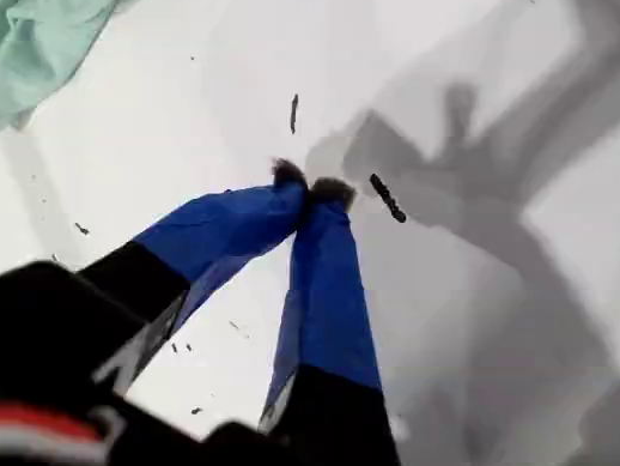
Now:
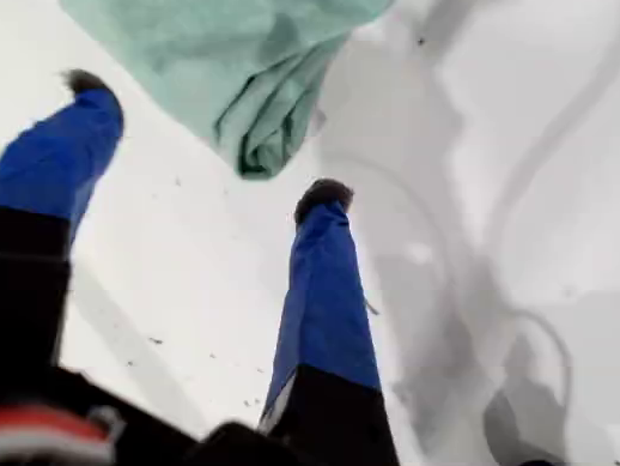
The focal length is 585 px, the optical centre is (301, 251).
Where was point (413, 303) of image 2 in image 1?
[393, 248]
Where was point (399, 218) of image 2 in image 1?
[382, 78]
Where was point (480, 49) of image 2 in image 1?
out of view
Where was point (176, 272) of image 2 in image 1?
[93, 157]
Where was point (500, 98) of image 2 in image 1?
out of view
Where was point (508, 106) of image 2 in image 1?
out of view
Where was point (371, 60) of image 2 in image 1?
out of view
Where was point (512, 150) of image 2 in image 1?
out of view
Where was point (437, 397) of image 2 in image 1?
[421, 419]
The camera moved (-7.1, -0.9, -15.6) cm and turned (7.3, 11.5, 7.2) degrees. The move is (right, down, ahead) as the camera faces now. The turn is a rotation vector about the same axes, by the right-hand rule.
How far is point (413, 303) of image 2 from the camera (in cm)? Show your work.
Same point in image 1: (393, 248)
Lens distortion: small
With the camera's turn undone = (393, 248) rotated by (-7.3, -11.5, -7.2) degrees = (279, 318)
Parallax in x = 279 - 413 = -134 px
Pixels from centre = 279 - 301 = -22 px
Depth = (focal length * move right - pixels from centre * move ahead) / parallax = (585 * (-7.1) - (-22) * (-15.6)) / (-134) = (-4153.5 - 343.2) / (-134) = -4496.7 / (-134) = 33.6 cm
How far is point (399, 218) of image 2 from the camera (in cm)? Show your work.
Same point in image 1: (382, 78)
Lens distortion: small
With the camera's turn undone = (382, 78) rotated by (-7.3, -11.5, -7.2) degrees = (247, 156)
Parallax in x = 247 - 399 = -152 px
Pixels from centre = 247 - 301 = -54 px
Depth = (focal length * move right - pixels from centre * move ahead) / parallax = (585 * (-7.1) - (-54) * (-15.6)) / (-152) = (-4153.5 - 842.4) / (-152) = -4995.9 / (-152) = 32.9 cm
